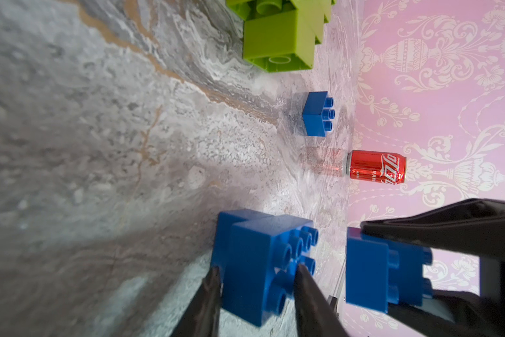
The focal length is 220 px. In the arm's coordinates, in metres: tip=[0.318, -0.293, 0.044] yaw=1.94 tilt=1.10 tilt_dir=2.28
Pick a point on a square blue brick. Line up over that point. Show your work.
Square blue brick: pixel (368, 267)
Spot straight below the gripper: (258, 275)
Offset right in the picture ≈ 0.043 m
Offset up in the picture ≈ -0.009 m (as if seen from straight overhead; perspective puts the point's pixel above the landing spot)
Picture right, in the arm's axes = (cos(yaw), sin(yaw)) = (cos(1.94), sin(1.94)) = (-0.361, 0.933)
Picture up, in the arm's axes = (-sin(yaw), cos(yaw)) = (-0.933, -0.361)
Move = offset right × picture right + offset up × picture up = 0.043 × (-0.361, 0.933) + (-0.009) × (-0.933, -0.361) = (-0.007, 0.043) m
New position = tip + move = (0.318, -0.293) + (-0.007, 0.043) = (0.311, -0.250) m
Distance to move = √((-0.007)² + 0.043²) = 0.044 m
Lined up before moving (within 0.02 m)? 0.044 ≥ 0.02, so no
